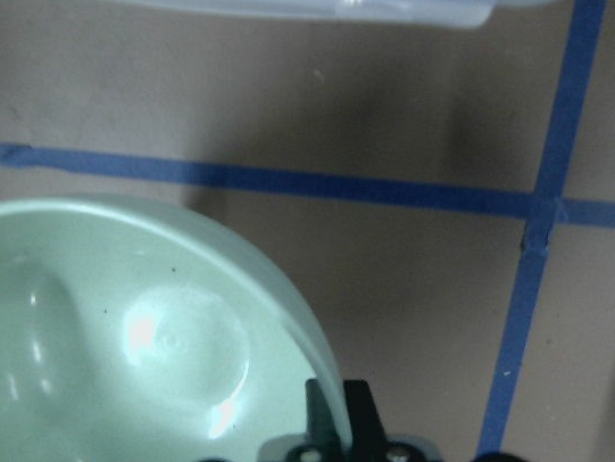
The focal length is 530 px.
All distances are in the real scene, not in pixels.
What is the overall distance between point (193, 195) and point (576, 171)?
0.487 ft

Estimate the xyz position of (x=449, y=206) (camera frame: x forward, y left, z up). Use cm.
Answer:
(20.6, -5.5, 1.0)

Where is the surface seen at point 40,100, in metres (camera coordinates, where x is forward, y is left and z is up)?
(0.216, 0.110, 0.054)

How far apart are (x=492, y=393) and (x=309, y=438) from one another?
13.7 cm

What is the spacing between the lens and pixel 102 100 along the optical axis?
212mm

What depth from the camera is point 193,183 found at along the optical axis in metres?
0.218

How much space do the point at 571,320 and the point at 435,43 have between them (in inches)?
4.80

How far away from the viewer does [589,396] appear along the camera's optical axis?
225 millimetres

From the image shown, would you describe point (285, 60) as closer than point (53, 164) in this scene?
Yes

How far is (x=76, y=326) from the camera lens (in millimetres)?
188

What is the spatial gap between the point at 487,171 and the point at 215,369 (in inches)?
4.93

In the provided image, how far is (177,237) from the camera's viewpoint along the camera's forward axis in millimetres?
139

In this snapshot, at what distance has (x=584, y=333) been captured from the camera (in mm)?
216

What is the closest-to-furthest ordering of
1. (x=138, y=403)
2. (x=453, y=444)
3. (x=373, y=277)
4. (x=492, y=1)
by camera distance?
(x=492, y=1)
(x=138, y=403)
(x=373, y=277)
(x=453, y=444)

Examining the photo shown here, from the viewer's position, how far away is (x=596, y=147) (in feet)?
0.624

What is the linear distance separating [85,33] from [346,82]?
103 millimetres

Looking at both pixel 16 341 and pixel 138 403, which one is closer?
pixel 16 341

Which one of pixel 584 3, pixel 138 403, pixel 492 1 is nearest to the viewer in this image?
pixel 492 1

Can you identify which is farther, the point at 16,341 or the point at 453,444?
the point at 453,444

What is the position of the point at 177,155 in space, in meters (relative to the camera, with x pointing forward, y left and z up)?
(0.215, 0.053, 0.031)

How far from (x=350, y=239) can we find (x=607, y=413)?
13.3cm

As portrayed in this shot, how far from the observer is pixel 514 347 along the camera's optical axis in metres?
0.223

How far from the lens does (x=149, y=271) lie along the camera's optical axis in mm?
182
